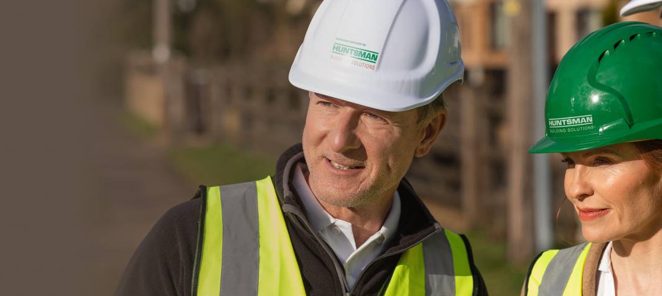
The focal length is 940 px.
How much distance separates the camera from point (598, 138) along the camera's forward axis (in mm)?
2787

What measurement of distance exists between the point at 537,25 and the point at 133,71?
26.5 m

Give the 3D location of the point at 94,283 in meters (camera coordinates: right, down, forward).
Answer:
(-2.17, 1.25, 8.71)

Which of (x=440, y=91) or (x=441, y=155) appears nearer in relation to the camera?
(x=440, y=91)

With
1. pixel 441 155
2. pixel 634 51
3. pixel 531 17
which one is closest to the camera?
pixel 634 51

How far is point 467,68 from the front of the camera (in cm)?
2313

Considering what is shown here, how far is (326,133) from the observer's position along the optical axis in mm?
2896

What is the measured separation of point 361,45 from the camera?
2914mm

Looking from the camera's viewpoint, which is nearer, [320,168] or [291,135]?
[320,168]

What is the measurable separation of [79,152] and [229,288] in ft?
41.7

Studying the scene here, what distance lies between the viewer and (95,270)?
9168 millimetres

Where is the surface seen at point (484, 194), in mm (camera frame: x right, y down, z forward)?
(1673, 510, 10251)

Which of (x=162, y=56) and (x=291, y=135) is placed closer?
(x=291, y=135)

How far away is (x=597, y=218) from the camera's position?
2.81m

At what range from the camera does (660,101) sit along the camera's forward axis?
2752 millimetres

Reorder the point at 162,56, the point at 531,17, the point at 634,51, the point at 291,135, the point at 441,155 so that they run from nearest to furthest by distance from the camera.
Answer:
the point at 634,51, the point at 531,17, the point at 441,155, the point at 291,135, the point at 162,56

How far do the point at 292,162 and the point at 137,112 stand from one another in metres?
29.4

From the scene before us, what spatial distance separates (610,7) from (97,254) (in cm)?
628

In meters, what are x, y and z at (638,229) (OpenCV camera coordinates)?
(0.91, 0.24, 2.79)

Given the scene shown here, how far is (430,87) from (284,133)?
1346 centimetres

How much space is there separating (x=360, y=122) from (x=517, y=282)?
18.7ft

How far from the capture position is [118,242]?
1038 cm

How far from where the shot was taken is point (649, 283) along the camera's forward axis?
285cm
